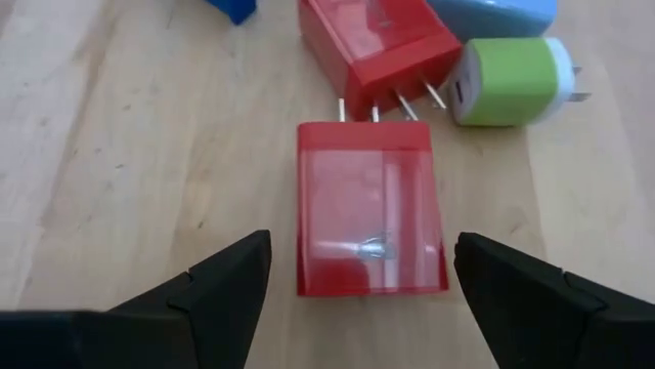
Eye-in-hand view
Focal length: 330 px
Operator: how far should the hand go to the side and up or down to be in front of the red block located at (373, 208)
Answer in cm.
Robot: Right by 0.2 centimetres, up by 1.6 centimetres.
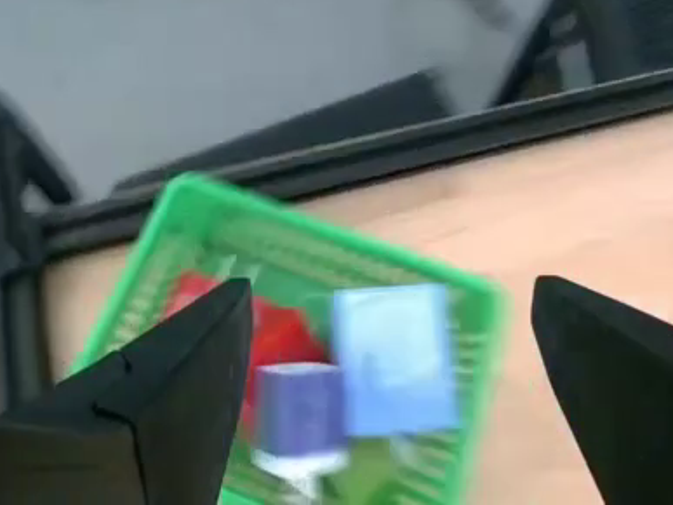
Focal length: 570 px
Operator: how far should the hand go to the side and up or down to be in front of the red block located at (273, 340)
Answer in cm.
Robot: Left by 3.6 centimetres, down by 7.5 centimetres.
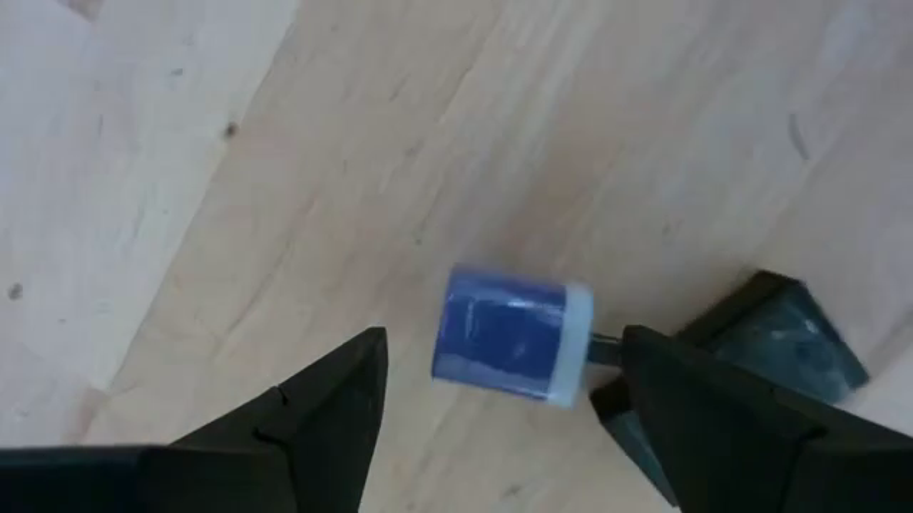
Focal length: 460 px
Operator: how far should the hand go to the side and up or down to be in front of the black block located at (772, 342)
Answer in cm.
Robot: Right by 6.9 centimetres, down by 0.4 centimetres.
